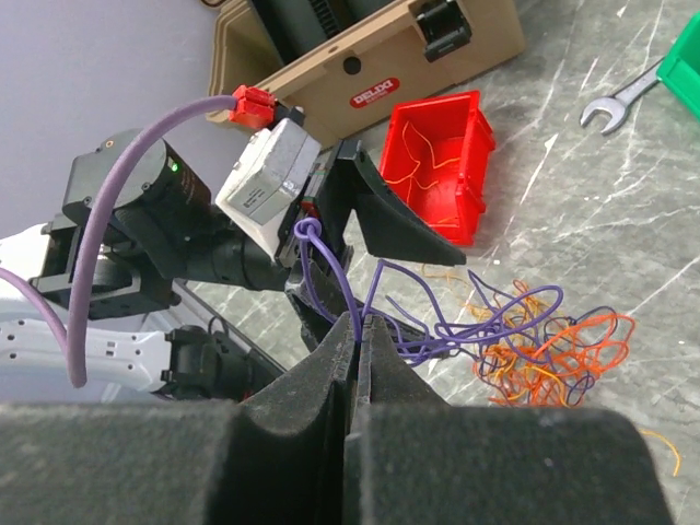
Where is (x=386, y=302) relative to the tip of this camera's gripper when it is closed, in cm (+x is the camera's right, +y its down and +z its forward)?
(4.4, 3.4, 46.9)

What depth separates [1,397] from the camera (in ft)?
2.23

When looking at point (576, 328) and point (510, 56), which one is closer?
point (576, 328)

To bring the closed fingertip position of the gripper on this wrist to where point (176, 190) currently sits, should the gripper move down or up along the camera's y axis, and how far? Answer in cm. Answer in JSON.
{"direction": "up", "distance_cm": 5.9}

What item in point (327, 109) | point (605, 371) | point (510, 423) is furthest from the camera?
point (327, 109)

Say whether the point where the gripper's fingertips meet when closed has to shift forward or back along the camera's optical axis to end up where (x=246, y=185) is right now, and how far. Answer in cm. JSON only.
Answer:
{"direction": "forward", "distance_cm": 8.7}

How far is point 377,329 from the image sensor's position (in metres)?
0.12

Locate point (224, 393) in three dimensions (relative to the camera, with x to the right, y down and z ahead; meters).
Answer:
(-0.165, 0.172, 0.638)

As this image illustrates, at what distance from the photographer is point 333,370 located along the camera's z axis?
0.309ft

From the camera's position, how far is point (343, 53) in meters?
0.58

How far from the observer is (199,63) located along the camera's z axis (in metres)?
0.81

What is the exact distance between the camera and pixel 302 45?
0.75m

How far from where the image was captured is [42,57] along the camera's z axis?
662mm

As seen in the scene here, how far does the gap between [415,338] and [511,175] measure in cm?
35.7

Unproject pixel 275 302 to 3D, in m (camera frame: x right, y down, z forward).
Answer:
(-0.113, 0.061, 0.732)

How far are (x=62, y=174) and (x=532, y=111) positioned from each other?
0.68 m

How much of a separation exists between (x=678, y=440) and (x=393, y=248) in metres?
0.31

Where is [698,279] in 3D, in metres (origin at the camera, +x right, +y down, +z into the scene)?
(0.331, 0.016, 0.427)

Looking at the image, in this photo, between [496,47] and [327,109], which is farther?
[327,109]

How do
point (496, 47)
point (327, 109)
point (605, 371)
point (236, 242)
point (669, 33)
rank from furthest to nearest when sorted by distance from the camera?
point (327, 109)
point (496, 47)
point (669, 33)
point (605, 371)
point (236, 242)

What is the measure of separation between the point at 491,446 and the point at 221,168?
917 millimetres

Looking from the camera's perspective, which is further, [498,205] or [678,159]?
[498,205]

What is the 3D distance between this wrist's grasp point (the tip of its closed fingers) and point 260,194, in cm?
11.6

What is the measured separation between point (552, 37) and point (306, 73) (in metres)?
0.33

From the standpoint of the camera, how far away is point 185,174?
0.942 feet

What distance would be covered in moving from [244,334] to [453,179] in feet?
1.28

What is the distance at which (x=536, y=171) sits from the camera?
562 millimetres
